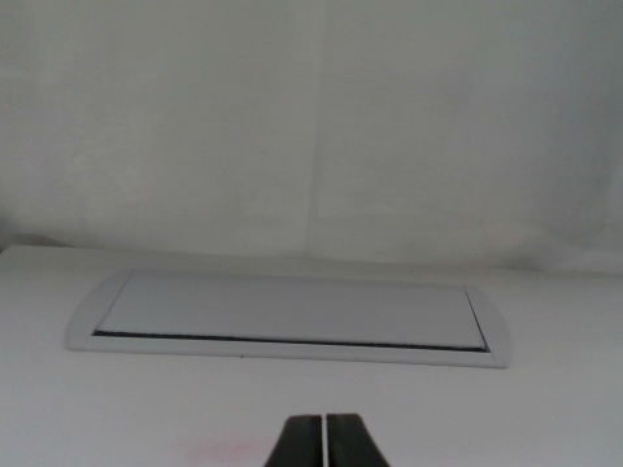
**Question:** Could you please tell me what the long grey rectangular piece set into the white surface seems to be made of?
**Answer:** It seems to be made of smooth grey plastic or painted metal.

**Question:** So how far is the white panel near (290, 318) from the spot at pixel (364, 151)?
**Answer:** 16.3cm

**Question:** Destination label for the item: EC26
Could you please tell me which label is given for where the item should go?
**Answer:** EC26

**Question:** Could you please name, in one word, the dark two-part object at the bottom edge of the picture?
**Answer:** Gripper

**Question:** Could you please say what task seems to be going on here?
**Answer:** No clear task; the gripper is empty

